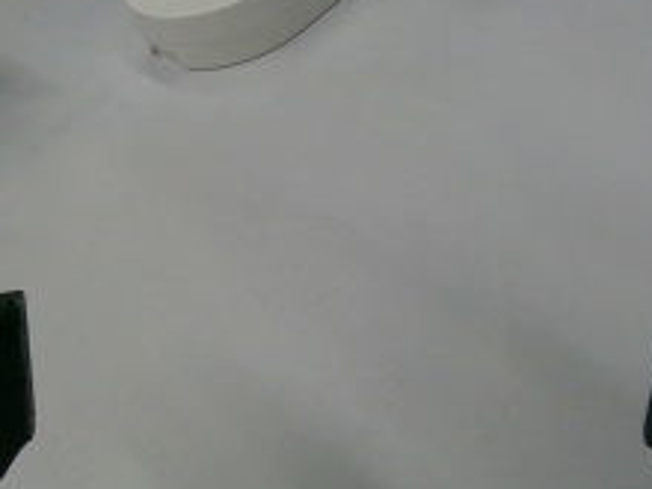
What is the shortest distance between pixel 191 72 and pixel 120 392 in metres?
0.171

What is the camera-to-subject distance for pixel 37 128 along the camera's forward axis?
1.029 feet

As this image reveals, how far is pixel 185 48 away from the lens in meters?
0.301

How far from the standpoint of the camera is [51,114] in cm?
31.9

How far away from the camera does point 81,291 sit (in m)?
0.236

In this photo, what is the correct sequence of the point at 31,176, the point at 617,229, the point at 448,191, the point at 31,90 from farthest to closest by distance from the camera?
1. the point at 31,90
2. the point at 31,176
3. the point at 448,191
4. the point at 617,229

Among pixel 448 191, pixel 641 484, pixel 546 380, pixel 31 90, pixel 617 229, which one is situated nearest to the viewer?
pixel 641 484

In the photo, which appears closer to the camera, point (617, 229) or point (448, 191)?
point (617, 229)

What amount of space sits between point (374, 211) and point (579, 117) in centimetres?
7.9

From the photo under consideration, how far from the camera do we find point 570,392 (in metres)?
0.173

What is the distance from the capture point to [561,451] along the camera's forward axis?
0.163 m

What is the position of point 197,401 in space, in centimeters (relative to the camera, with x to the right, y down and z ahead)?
(-4.0, 4.9, 19.5)

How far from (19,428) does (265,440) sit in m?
0.105

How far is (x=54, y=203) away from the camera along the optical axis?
10.75 inches

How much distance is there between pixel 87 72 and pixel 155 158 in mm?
96

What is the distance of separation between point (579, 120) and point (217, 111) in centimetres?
14.7

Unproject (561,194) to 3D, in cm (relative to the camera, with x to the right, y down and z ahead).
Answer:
(7.5, -1.6, 21.4)

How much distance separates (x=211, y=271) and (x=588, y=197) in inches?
4.99

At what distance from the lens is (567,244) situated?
0.202 m

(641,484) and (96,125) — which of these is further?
(96,125)

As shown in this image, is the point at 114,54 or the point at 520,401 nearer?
the point at 520,401

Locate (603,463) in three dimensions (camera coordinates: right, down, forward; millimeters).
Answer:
(66, 53, 160)

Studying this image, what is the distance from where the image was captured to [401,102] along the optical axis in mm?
262
